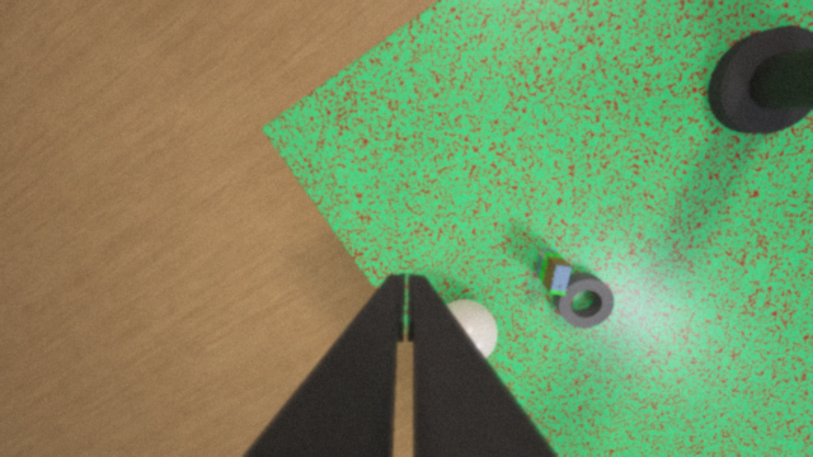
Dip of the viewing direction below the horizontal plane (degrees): 74
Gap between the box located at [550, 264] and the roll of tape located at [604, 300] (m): 0.014
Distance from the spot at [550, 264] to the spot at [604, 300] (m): 0.080
